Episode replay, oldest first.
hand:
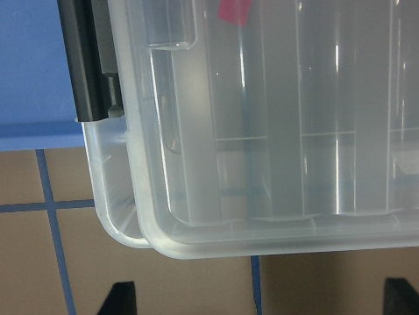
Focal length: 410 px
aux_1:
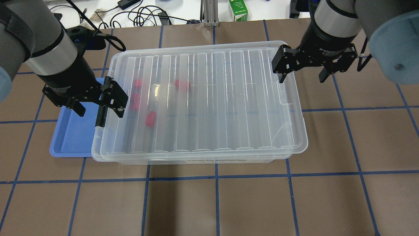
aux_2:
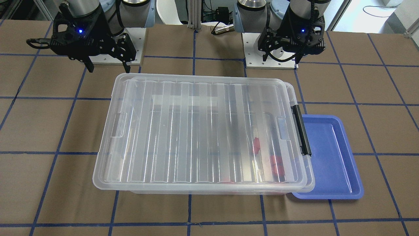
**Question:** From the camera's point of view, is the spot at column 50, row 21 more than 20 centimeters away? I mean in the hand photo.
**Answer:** yes

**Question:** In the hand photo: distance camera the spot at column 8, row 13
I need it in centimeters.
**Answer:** 42.8

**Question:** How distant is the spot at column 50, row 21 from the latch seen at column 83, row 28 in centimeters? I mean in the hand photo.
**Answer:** 19.8

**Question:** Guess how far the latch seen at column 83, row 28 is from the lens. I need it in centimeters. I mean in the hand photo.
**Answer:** 26.1

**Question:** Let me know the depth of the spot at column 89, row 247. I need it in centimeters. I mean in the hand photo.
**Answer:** 50.9

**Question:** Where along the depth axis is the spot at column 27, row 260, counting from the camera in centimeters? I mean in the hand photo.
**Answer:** 51.8

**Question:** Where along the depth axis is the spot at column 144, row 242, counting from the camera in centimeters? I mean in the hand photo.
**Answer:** 30.9

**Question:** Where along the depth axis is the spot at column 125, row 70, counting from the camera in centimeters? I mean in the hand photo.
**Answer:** 27.2

